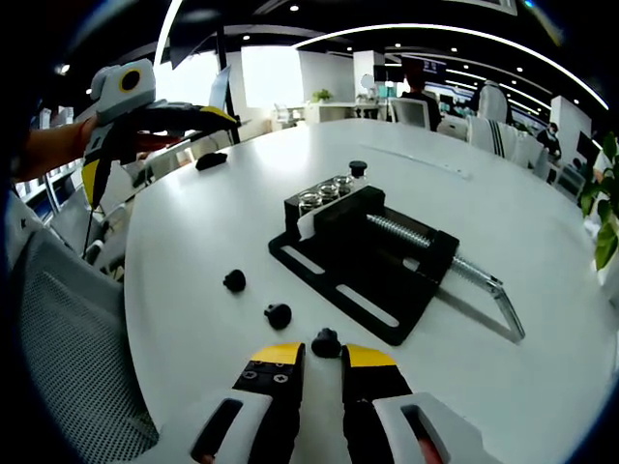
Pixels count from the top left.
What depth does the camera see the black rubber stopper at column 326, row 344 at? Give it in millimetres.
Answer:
Close to 118 mm.
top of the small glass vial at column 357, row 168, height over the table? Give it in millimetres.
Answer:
Its top is 66 mm up.
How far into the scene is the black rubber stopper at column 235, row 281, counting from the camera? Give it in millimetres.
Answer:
Close to 160 mm.
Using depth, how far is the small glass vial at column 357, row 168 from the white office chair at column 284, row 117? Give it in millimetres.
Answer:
approx 4496 mm
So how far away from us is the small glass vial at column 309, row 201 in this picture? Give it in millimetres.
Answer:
Looks like 172 mm.
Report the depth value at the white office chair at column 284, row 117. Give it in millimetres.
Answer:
I'd say 3698 mm.
